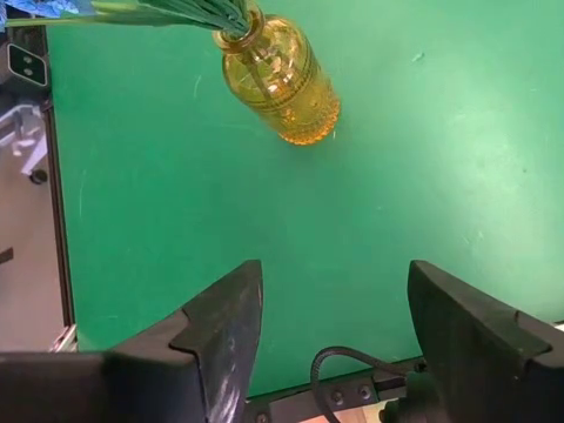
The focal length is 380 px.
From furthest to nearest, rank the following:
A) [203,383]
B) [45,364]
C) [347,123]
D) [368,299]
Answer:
1. [347,123]
2. [368,299]
3. [203,383]
4. [45,364]

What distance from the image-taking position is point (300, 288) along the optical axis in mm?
328

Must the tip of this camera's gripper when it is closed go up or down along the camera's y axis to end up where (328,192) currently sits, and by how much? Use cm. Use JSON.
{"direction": "up", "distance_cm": 3.6}

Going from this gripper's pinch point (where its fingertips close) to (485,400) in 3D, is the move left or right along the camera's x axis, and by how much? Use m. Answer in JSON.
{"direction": "right", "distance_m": 0.021}

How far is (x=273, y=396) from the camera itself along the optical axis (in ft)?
1.01

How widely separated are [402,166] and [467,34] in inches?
4.98

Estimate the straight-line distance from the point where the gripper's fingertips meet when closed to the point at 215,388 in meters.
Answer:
0.05

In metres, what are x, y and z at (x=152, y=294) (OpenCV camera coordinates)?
(-0.132, 0.085, 0.395)

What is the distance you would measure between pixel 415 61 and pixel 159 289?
32.8 centimetres

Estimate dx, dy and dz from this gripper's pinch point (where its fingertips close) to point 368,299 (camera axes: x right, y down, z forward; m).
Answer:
(0.054, 0.052, 0.193)

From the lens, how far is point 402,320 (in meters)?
0.29

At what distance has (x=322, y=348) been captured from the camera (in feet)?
1.01

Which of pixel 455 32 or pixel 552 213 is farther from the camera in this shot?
pixel 455 32

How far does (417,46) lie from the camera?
1.085 feet

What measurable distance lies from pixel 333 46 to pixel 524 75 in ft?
0.56

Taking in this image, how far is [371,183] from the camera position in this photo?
0.32 metres

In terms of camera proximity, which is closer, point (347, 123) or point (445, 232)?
point (445, 232)

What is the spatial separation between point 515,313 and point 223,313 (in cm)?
5.6

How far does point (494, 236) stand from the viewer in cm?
27.3

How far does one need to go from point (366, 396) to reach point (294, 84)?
22.5cm

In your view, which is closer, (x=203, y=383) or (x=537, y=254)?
(x=203, y=383)

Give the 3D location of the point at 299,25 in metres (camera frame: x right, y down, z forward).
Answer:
(0.018, -0.192, 0.390)

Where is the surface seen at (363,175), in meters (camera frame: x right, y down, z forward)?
(0.071, -0.031, 0.326)

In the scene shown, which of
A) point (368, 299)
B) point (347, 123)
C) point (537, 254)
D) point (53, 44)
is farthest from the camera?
point (53, 44)

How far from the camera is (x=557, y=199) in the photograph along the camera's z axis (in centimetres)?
26.1

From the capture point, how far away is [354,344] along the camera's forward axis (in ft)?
0.98

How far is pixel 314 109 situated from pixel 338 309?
160mm
